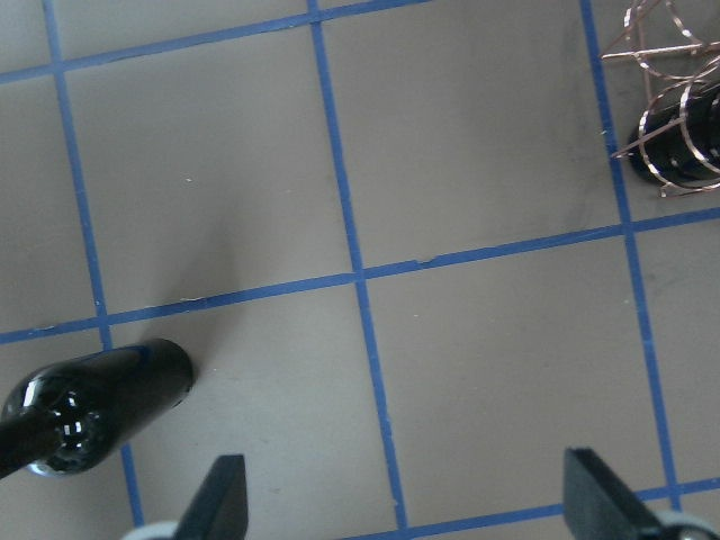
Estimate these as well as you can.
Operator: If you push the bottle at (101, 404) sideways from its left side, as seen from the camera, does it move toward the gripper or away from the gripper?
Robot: toward the gripper
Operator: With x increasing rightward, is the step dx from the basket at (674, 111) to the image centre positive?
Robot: no
